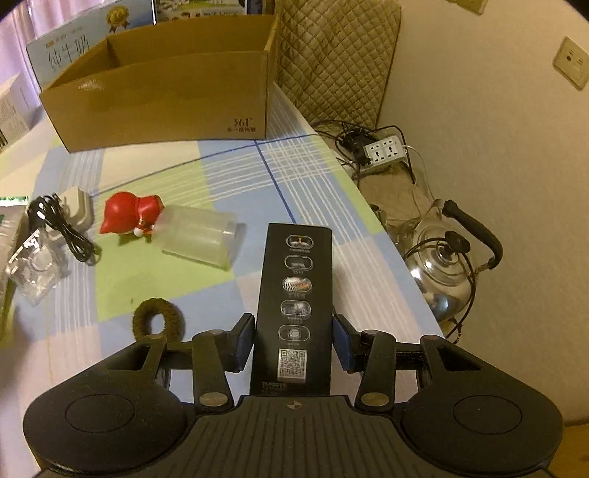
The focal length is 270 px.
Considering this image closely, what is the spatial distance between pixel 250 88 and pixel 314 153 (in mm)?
119

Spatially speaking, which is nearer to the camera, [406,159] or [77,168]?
[77,168]

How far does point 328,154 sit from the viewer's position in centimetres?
33.9

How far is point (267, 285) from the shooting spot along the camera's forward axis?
0.432 feet

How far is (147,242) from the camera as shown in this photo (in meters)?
0.257

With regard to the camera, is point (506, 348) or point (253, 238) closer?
point (253, 238)

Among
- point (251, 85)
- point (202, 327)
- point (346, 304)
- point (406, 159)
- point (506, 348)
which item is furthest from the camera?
point (406, 159)

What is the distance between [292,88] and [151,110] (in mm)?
490

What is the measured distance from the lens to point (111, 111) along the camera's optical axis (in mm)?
263

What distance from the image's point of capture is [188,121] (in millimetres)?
300

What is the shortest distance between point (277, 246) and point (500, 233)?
666mm

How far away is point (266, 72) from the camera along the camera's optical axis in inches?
9.76

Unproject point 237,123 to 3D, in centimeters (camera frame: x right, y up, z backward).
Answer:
(-7.0, 16.5, -31.2)

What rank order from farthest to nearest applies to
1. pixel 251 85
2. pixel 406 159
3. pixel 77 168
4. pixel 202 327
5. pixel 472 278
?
pixel 406 159 → pixel 472 278 → pixel 77 168 → pixel 251 85 → pixel 202 327

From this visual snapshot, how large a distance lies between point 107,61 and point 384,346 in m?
0.600

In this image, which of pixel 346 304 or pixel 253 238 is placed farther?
pixel 253 238

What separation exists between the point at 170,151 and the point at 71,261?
0.621 ft

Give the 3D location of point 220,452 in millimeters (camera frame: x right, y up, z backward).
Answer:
(-14, -37, -41)

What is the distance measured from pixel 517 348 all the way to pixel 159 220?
0.852m

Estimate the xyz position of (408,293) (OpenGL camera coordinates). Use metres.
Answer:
(0.111, -0.037, -0.252)

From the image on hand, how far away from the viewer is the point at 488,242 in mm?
343

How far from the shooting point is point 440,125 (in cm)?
62.3

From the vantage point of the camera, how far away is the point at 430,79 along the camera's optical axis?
0.581 meters
